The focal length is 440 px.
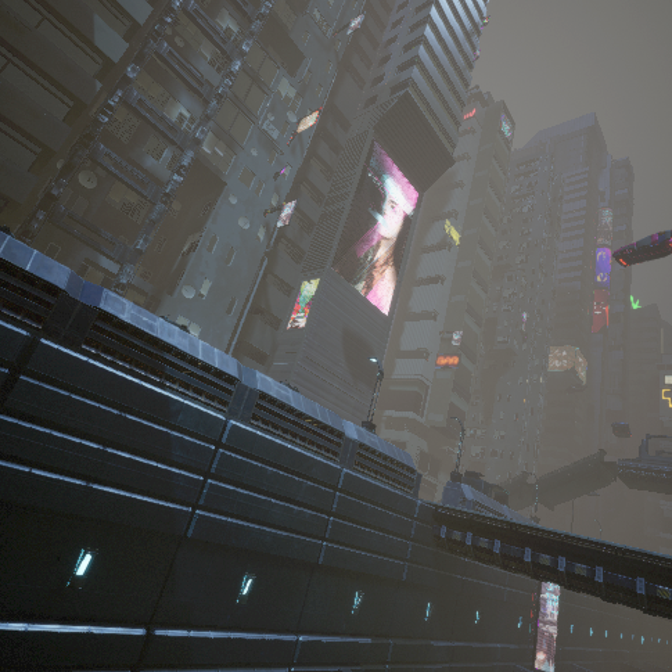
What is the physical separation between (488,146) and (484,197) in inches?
454

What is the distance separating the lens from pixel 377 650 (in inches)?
750

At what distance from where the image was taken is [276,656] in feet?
49.6

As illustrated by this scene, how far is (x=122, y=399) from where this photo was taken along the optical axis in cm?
1180

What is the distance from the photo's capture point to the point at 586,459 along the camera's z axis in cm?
4240

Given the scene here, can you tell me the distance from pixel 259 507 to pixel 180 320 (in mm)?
15329

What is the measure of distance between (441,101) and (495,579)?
41549 millimetres

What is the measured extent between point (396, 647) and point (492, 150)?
7452 cm

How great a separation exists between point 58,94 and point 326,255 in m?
19.9

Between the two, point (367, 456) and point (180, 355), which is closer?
point (180, 355)

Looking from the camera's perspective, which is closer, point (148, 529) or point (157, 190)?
point (148, 529)

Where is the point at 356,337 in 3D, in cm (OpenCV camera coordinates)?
(166, 9, 3664)

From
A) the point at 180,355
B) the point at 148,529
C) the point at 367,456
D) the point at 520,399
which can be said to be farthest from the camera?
the point at 520,399

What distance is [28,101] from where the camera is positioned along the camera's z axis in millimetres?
18725

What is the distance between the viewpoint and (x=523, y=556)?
64.5ft

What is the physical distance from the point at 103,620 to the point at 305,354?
21.9 meters

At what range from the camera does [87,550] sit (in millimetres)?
11112

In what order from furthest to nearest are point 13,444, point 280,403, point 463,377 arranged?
1. point 463,377
2. point 280,403
3. point 13,444

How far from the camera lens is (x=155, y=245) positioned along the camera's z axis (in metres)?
30.5

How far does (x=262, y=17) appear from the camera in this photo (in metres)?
30.6

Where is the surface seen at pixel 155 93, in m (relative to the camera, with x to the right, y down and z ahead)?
(-10.98, -14.75, 26.37)

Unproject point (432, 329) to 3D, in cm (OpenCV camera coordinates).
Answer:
(1343, -101, 6228)

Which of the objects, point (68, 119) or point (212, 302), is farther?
point (212, 302)
